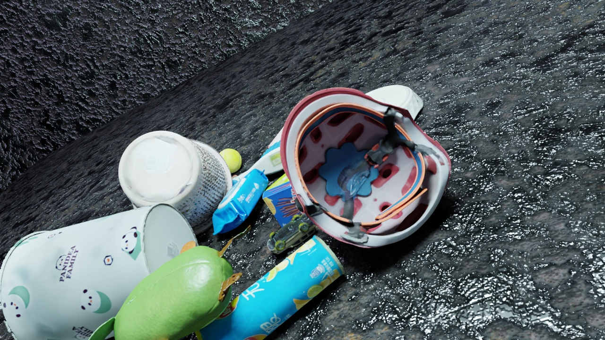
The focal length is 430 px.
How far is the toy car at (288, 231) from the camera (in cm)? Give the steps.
Edge pixels: (269, 249), (310, 220)
Physical span ~ 8.8 cm
Apparent span = sqrt((310 - 269)**2 + (249 - 220)**2) = 50 px
Depth = focal length * physical span / apparent span = 430 * 8.8 / 50 = 75.7 cm
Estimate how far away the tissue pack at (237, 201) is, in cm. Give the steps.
Edge pixels: (260, 170), (215, 234)
Physical span ~ 16.5 cm
Apparent span = sqrt((260 - 215)**2 + (234 - 170)**2) = 78 px
Depth = focal length * physical span / apparent span = 430 * 16.5 / 78 = 91.0 cm
